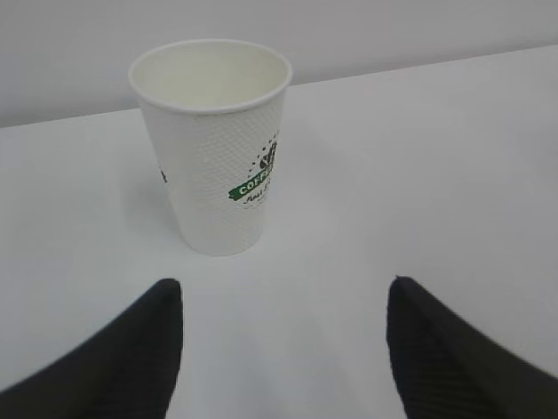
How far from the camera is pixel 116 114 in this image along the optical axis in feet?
1.381

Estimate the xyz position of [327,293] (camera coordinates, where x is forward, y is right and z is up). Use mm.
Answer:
(270, 30, -51)

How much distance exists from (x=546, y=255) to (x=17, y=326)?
33.2 cm

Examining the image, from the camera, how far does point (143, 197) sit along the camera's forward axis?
331mm

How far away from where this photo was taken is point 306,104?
0.451m

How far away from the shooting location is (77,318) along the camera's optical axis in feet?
0.821

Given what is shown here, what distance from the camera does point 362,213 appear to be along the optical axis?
32.7 cm

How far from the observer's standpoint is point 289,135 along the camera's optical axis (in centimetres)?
40.4

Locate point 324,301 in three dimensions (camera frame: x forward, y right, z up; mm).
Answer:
(265, 28, -55)

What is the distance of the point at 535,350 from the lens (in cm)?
24.6

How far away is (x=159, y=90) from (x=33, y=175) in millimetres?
161

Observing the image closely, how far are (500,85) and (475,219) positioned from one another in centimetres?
25.1

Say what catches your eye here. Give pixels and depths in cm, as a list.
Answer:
- paper cup [215, 148]: 21.8 cm

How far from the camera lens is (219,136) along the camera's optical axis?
8.39 inches

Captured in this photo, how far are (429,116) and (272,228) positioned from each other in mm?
228

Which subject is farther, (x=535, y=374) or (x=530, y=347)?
(x=530, y=347)

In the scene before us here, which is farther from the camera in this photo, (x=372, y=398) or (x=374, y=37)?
(x=374, y=37)

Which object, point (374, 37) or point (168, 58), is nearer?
point (168, 58)
